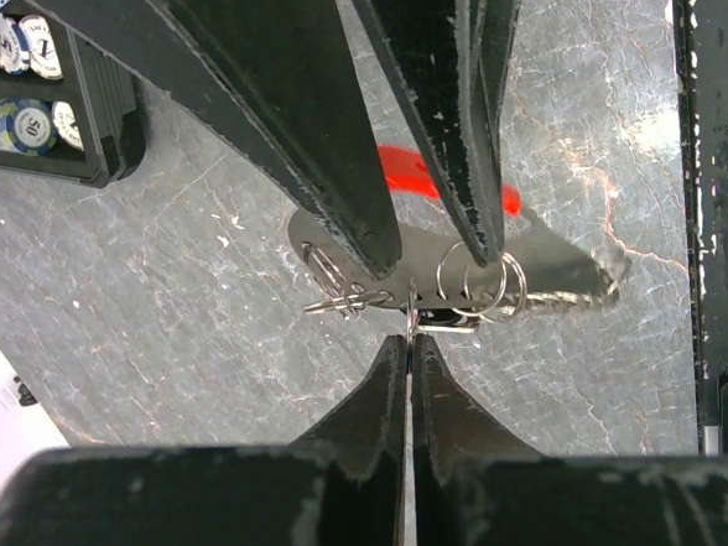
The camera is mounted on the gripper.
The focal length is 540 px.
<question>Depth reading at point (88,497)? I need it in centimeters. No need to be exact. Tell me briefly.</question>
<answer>3 centimetres.</answer>
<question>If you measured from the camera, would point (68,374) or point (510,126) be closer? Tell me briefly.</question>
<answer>Pretty sure it's point (510,126).</answer>
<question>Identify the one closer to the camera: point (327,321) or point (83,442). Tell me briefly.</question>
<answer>Closer: point (327,321)</answer>
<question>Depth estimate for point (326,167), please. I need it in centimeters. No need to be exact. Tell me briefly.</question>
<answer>Somewhere near 10 centimetres.</answer>
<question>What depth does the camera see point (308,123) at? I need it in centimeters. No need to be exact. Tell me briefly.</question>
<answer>Its depth is about 10 centimetres.</answer>
